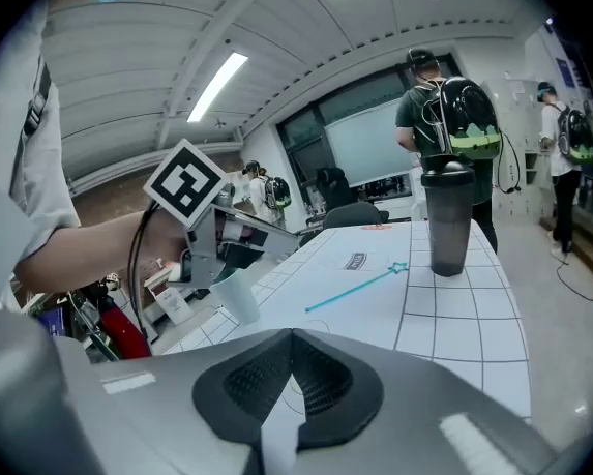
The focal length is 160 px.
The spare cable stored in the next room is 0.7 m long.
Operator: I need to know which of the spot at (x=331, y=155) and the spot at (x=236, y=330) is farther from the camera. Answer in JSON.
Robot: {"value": "spot at (x=331, y=155)"}
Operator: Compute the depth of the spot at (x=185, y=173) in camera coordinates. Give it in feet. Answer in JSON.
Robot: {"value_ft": 0.4}
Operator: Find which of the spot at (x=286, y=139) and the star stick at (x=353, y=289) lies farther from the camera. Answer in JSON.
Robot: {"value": "spot at (x=286, y=139)"}
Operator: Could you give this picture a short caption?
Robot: Gripper's view of a busy workroom
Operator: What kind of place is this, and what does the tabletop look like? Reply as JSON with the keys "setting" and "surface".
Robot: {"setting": "indoor workroom", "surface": "white tabletop with dark grid lines"}
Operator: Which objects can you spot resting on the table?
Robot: dark lidded bottle, star-tipped stick, pale cup
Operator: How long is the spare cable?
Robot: 0.7 m
